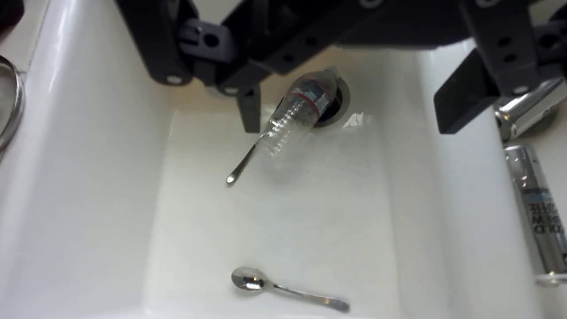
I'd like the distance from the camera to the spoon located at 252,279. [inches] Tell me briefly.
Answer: The spoon located at 252,279 sits 10.9 inches from the camera.
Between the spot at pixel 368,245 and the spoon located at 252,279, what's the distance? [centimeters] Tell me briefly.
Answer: Going straight from the spot at pixel 368,245 to the spoon located at 252,279 covers 10.3 centimeters.
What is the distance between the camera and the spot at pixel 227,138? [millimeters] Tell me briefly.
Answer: In camera coordinates, the spot at pixel 227,138 has a depth of 319 millimeters.
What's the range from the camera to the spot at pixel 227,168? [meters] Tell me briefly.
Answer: The z-distance from the camera to the spot at pixel 227,168 is 0.309 meters.
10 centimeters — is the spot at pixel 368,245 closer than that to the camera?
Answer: no
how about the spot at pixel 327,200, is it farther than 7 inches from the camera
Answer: yes
